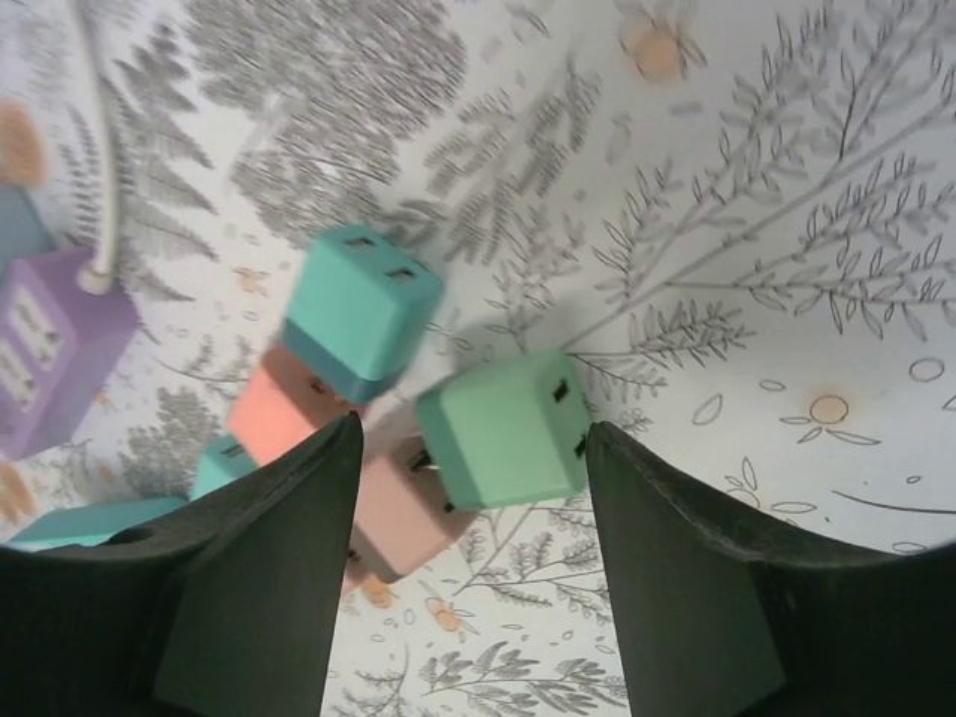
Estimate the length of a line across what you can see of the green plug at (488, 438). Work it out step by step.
Actual size ≈ 5.1 cm
Edge pixels: (428, 451), (591, 417)
Apparent size = √((591 - 428)² + (451 - 417)²) = 167 px
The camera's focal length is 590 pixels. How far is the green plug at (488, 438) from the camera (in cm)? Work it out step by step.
Distance from the camera = focal length · actual size / apparent size = 590 · 5.1 / 167 = 18.0 cm
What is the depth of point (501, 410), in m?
0.166
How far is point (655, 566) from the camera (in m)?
0.091
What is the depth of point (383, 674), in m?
0.287
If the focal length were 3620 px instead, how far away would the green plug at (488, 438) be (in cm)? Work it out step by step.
Distance from the camera = focal length · actual size / apparent size = 3620 · 5.1 / 167 = 110.6 cm
